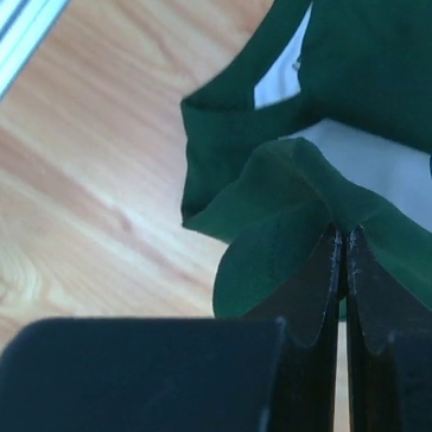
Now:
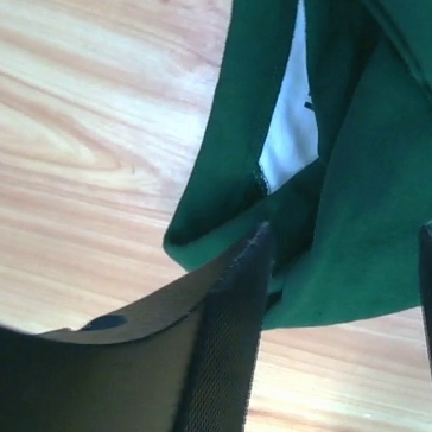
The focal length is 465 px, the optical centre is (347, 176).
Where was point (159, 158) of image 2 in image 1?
[202, 74]
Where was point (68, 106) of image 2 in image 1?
[163, 29]
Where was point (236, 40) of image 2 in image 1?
[270, 25]
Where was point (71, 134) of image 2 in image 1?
[157, 45]
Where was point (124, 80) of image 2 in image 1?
[201, 26]
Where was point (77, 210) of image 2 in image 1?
[137, 91]
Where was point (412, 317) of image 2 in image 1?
hidden
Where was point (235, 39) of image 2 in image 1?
[270, 24]
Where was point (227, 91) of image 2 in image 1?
[255, 49]
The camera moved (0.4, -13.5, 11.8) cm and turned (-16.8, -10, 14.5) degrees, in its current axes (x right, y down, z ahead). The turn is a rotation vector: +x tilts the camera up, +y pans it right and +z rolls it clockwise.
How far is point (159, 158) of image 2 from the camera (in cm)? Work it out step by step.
Match in image 1: (202, 74)
Lens distortion: small
Without the rotation = (202, 74) rotated by (16.8, 10, -14.5) degrees = (237, -40)
Disparity in y = -40 - 158 = -198 px
Pixels from centre = -40 - 176 = -216 px
Depth = (focal length · move down - pixels from centre · move ahead) / disparity = (465 · (-13.5) - (-216) · 11.8) / (-198) = (-6277.5 - (-2548.8)) / (-198) = -3728.7 / (-198) = 18.8 cm
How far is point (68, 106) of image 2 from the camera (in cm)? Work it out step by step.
Match in image 1: (163, 29)
Lens distortion: small
Without the rotation = (163, 29) rotated by (16.8, 10, -14.5) degrees = (184, -77)
Disparity in y = -77 - 106 = -183 px
Pixels from centre = -77 - 176 = -253 px
Depth = (focal length · move down - pixels from centre · move ahead) / disparity = (465 · (-13.5) - (-253) · 11.8) / (-183) = (-6277.5 - (-2985.4)) / (-183) = -3292.1 / (-183) = 18.0 cm
